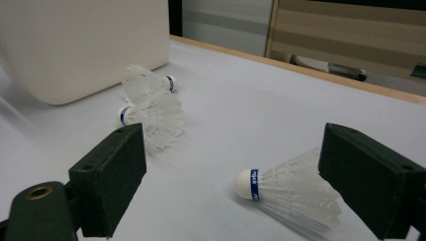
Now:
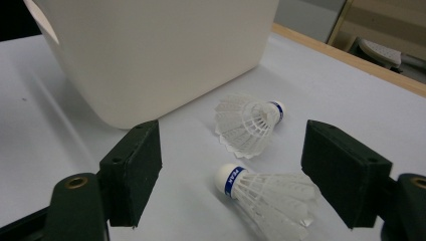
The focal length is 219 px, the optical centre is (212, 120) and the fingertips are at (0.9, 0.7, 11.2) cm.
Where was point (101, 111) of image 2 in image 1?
[36, 91]
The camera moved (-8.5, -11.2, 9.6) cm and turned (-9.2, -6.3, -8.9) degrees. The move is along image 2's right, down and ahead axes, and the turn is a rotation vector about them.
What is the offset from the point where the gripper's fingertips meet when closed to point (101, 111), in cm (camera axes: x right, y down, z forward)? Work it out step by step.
Same point in image 1: (36, 91)
Lens distortion: small
Without the rotation = (36, 91) rotated by (9.2, 6.3, 8.9) degrees = (75, 33)
Disparity in y = 33 - 111 = -78 px
Pixels from centre = 33 - 120 = -87 px
Depth = (focal length · move down - pixels from centre · move ahead) / disparity = (219 · (-11.2) - (-87) · 9.6) / (-78) = (-2452.8 - (-835.2)) / (-78) = -1617.6 / (-78) = 20.7 cm
Right of the camera = (x - centre x) · depth / focal length = (101 - 212) · 20.7 / 219 = -10.5 cm
Down from the camera = (y - centre y) · depth / focal length = (111 - 120) · 20.7 / 219 = -0.9 cm
From the fingertips = (right, down, depth) - fingertips = (-10.5, -0.9, 20.7) - (0.9, 0.7, 11.2) = (-11.4, -1.6, 9.5) cm
Would the fingertips close on that exact spot? no
